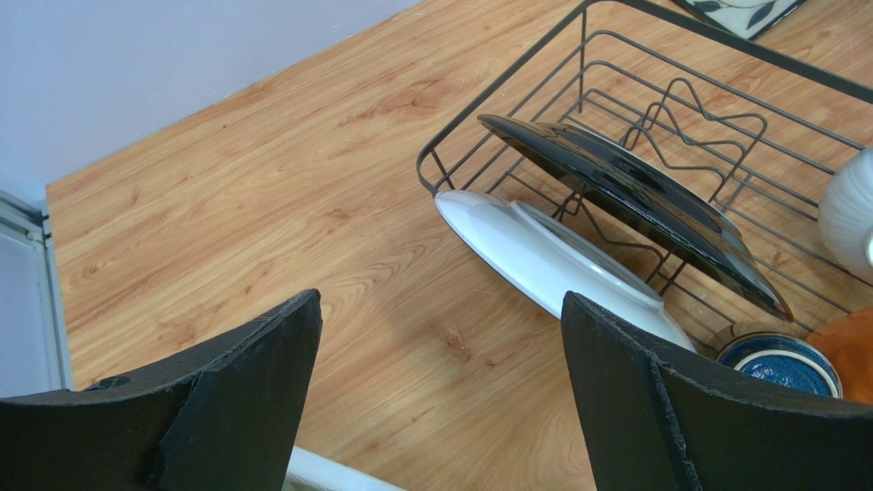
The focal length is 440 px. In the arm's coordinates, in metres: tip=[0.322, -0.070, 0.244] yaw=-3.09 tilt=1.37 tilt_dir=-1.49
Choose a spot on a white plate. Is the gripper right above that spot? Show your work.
White plate: pixel (535, 251)
Where the gripper would land: (486, 411)
Error right in the picture ≈ 0.038 m
Error up in the picture ≈ 0.054 m
Picture right, in the arm's axes = (cos(yaw), sin(yaw)) = (cos(-3.09), sin(-3.09)) = (-0.999, -0.052)
Picture up, in the arm's axes = (-sin(yaw), cos(yaw)) = (0.052, -0.999)
Move = error right × picture right + error up × picture up = 0.038 × (-0.999, -0.052) + 0.054 × (0.052, -0.999) = (-0.035, -0.056) m
New position = tip + move = (0.322, -0.070) + (-0.035, -0.056) = (0.287, -0.126) m
Length of the move = √((-0.035)² + (-0.056)²) = 0.066 m
Lined up (within 0.02 m)? 0.066 ≥ 0.02, so no
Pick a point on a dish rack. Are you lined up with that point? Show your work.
Dish rack: pixel (719, 127)
Where the gripper would land: (486, 411)
Error right in the picture ≈ 0.245 m
Error up in the picture ≈ 0.266 m
Picture right, in the arm's axes = (cos(yaw), sin(yaw)) = (cos(-3.09), sin(-3.09)) = (-0.999, -0.052)
Picture up, in the arm's axes = (-sin(yaw), cos(yaw)) = (0.052, -0.999)
Move = error right × picture right + error up × picture up = 0.245 × (-0.999, -0.052) + 0.266 × (0.052, -0.999) = (-0.231, -0.278) m
New position = tip + move = (0.322, -0.070) + (-0.231, -0.278) = (0.091, -0.348) m
Length of the move = √((-0.231)² + (-0.278)²) = 0.361 m
Lined up (within 0.02 m)? 0.361 ≥ 0.02, so no
